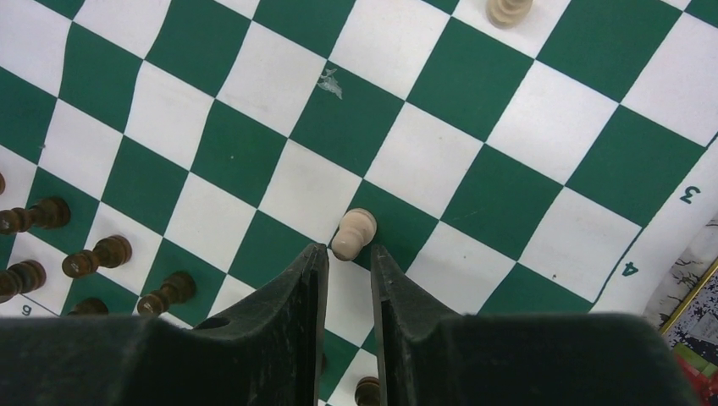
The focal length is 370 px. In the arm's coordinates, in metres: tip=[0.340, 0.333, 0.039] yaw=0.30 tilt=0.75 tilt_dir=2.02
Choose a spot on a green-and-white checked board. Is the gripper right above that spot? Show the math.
Green-and-white checked board: at (515, 139)
Spot straight below the gripper: (348, 251)
Offset right in the picture ≈ 0.067 m
Offset up in the picture ≈ 0.045 m
Picture right, in the arm's axes = (cos(yaw), sin(yaw)) = (cos(0.30), sin(0.30)) = (0.955, 0.296)
Picture up, in the arm's axes = (-sin(yaw), cos(yaw)) = (-0.296, 0.955)
Move = offset right × picture right + offset up × picture up = 0.067 × (0.955, 0.296) + 0.045 × (-0.296, 0.955) = (0.051, 0.063) m
Target = tip + move = (0.340, 0.333) + (0.051, 0.063) = (0.391, 0.396) m
Distance to move = √(0.051² + 0.063²) = 0.081 m
Lined up (within 0.02 m)? 0.081 ≥ 0.02, so no
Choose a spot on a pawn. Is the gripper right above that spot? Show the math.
Pawn: at (111, 253)
Spot straight below the gripper: (348, 251)
Offset right in the picture ≈ -0.118 m
Offset up in the picture ≈ -0.006 m
Picture right, in the arm's axes = (cos(yaw), sin(yaw)) = (cos(0.30), sin(0.30)) = (0.955, 0.296)
Picture up, in the arm's axes = (-sin(yaw), cos(yaw)) = (-0.296, 0.955)
Move = offset right × picture right + offset up × picture up = -0.118 × (0.955, 0.296) + (-0.006) × (-0.296, 0.955) = (-0.111, -0.041) m
Target = tip + move = (0.340, 0.333) + (-0.111, -0.041) = (0.229, 0.292) m
Distance to move = √((-0.111)² + (-0.041)²) = 0.118 m
Lined up (within 0.02 m)? 0.118 ≥ 0.02, so no
